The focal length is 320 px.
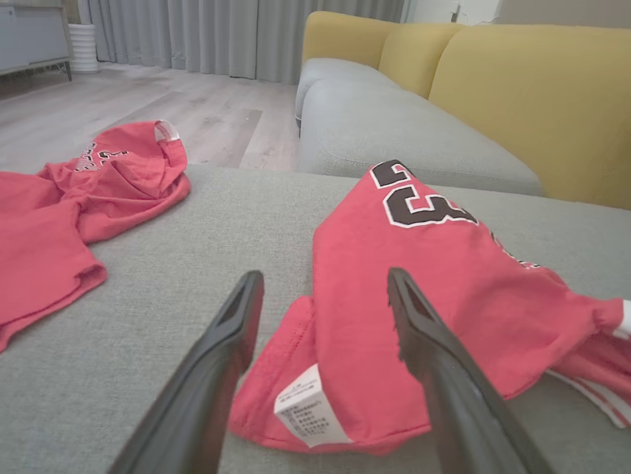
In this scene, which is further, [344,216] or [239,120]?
[239,120]

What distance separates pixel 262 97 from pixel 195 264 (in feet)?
9.201

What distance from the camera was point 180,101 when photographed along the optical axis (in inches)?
92.29

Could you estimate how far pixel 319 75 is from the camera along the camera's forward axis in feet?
5.802

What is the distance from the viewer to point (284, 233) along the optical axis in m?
0.325

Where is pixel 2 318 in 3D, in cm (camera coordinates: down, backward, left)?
(5.4, -20.6, 20.7)

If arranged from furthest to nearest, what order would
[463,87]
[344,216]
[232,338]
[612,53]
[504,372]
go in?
[463,87], [612,53], [344,216], [504,372], [232,338]

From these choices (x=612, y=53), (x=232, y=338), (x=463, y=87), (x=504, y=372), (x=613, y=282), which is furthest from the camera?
(x=463, y=87)

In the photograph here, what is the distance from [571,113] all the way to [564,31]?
302 millimetres

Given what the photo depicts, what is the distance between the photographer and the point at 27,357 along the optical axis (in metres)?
0.194

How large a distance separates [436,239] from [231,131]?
1856mm

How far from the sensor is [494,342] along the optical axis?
18.9 cm

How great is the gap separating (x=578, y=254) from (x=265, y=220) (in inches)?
14.09

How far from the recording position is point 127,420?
17.3 centimetres

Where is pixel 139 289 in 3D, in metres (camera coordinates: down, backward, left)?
(0.040, -0.245, 0.134)

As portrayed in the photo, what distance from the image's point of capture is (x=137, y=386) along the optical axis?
188 millimetres

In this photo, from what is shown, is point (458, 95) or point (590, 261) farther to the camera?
point (458, 95)

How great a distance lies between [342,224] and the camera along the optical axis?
0.261 m

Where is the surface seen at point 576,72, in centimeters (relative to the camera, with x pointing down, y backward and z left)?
(-40.1, -75.5, -63.6)

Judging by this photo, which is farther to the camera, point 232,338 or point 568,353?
point 568,353

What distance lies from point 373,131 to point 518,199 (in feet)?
1.347

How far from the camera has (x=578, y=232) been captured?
1.330 ft

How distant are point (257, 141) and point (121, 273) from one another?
5.328 ft
